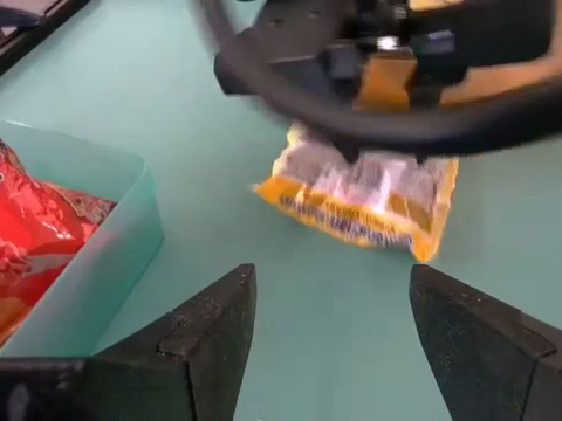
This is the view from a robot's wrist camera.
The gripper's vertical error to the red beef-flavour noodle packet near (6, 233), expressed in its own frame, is 21 millimetres down.
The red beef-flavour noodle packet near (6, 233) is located 184 millimetres from the end effector's fingertips.
